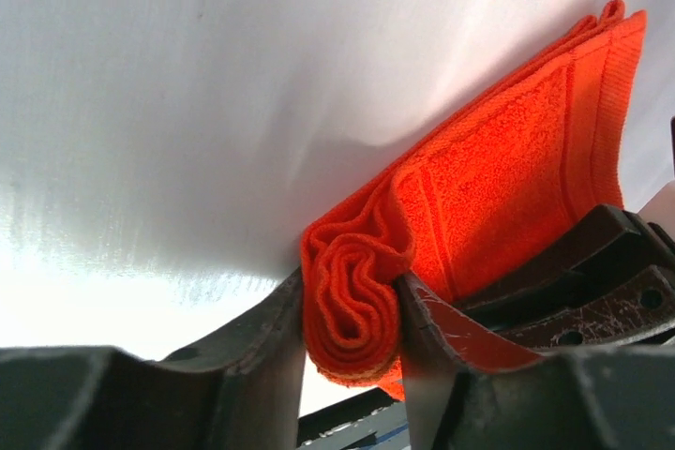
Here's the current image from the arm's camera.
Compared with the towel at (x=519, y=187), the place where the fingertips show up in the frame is lower.
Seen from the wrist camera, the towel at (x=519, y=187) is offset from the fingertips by 7.4 cm to the right.
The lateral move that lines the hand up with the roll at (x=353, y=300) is 0.1 cm to the right.
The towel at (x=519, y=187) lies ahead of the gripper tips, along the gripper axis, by 4.4 cm.
